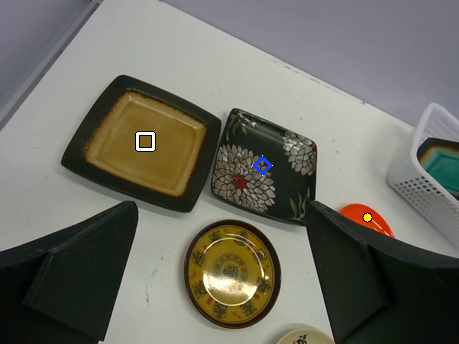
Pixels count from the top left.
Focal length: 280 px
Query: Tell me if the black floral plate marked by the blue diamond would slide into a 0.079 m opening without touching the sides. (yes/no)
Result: No
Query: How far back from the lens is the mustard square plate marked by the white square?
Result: Around 0.438 m
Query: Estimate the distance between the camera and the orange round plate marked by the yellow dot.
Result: Around 0.547 m
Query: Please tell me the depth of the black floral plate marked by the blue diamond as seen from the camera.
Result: Around 0.503 m
